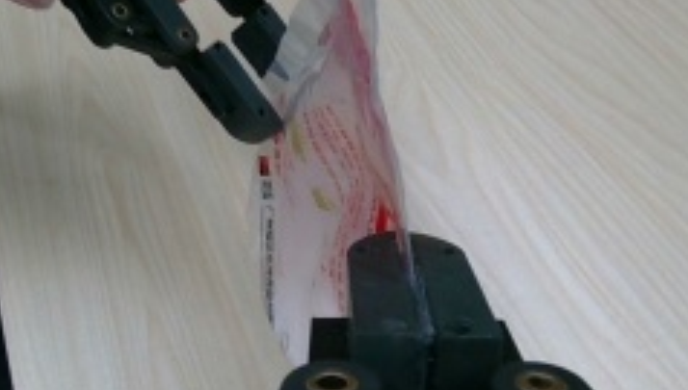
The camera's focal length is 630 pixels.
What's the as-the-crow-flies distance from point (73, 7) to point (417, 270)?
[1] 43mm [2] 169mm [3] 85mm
2
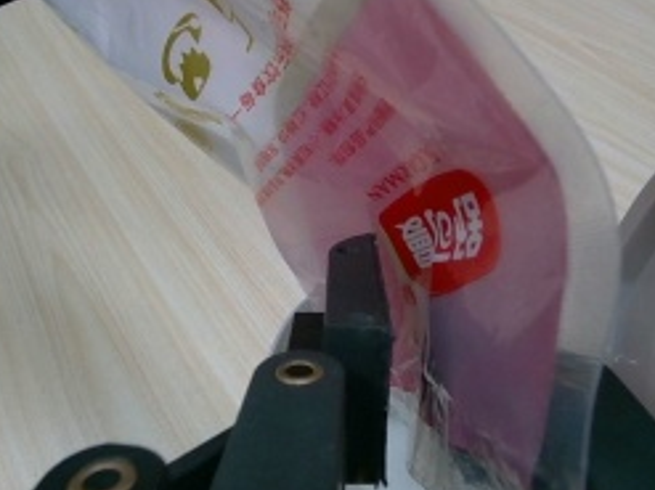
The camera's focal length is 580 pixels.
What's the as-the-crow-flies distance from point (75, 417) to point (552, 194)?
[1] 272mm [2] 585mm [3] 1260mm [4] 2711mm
1
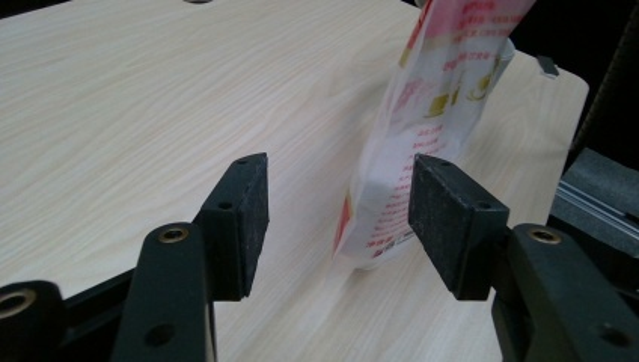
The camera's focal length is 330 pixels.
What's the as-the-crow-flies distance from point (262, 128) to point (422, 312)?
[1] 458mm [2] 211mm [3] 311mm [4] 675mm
2
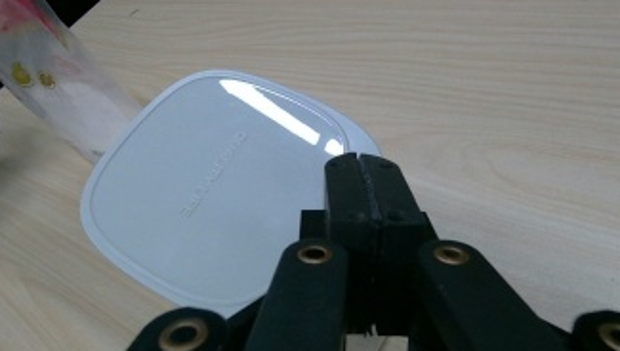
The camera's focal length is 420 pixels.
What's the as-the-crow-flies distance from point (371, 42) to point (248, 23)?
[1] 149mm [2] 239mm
1
